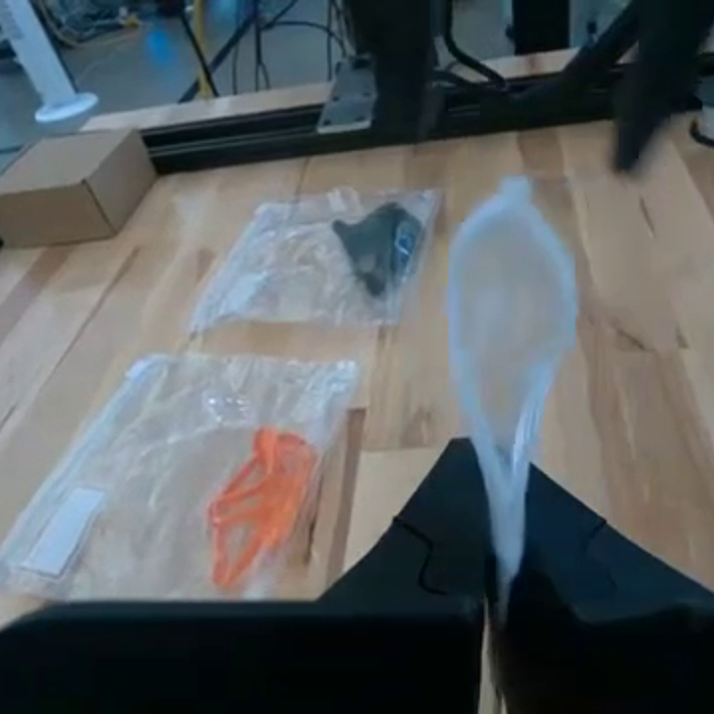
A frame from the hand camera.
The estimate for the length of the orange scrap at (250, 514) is eight centimetres.
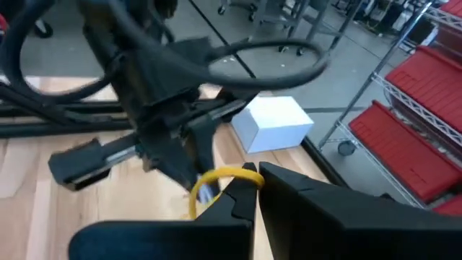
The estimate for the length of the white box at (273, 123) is eighteen centimetres.
